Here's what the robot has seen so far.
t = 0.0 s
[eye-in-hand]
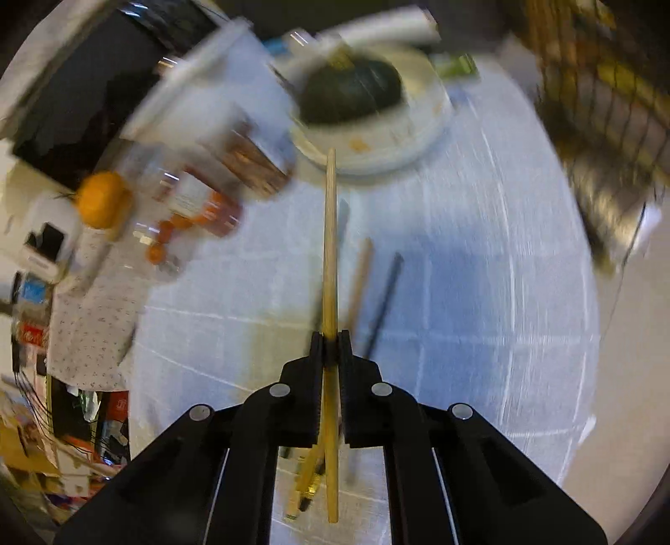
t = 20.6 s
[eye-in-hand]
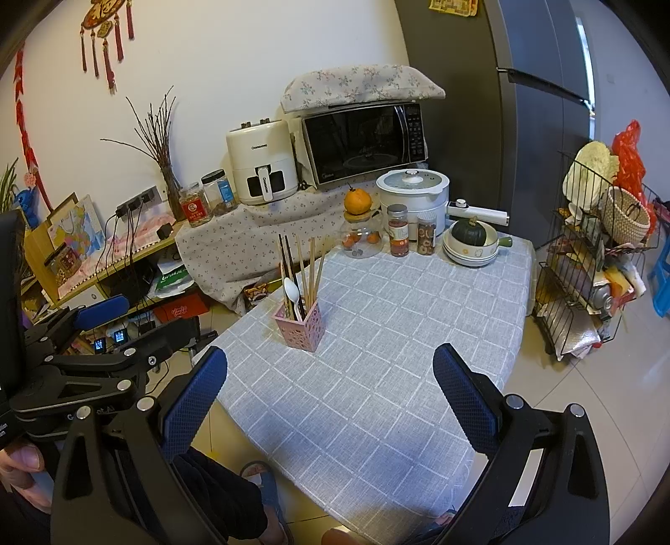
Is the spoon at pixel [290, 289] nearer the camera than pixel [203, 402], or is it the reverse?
Pixel [203, 402], it seems.
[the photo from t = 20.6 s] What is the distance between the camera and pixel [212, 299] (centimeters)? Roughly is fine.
Looks like 117cm.
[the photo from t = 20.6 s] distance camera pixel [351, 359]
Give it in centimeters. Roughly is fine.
It's 51cm away.
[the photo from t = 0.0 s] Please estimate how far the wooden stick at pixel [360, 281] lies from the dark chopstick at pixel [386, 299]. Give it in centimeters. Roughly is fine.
roughly 3cm
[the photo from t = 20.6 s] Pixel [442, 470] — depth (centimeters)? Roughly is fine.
It's 30cm away.
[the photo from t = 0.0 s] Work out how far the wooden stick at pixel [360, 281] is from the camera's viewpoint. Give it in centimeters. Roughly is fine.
Roughly 22cm.
